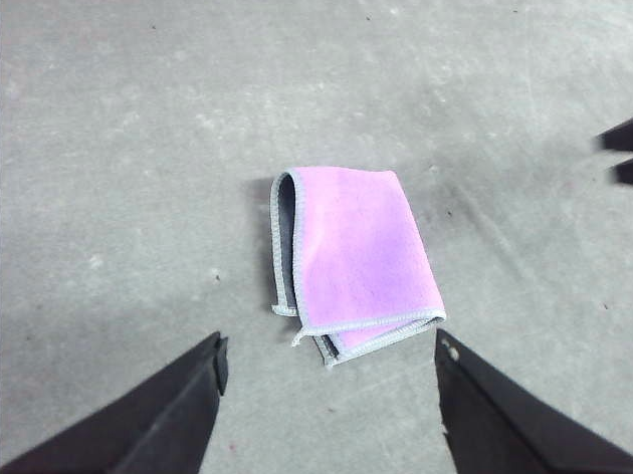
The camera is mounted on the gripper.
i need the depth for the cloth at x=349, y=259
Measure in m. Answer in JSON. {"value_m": 0.35}
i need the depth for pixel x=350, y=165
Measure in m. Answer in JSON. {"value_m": 0.41}
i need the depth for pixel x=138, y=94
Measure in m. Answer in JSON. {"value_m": 0.38}
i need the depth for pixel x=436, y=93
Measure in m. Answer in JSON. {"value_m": 0.49}
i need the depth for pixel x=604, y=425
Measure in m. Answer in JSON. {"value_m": 0.37}
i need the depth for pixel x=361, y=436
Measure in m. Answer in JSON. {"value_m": 0.31}
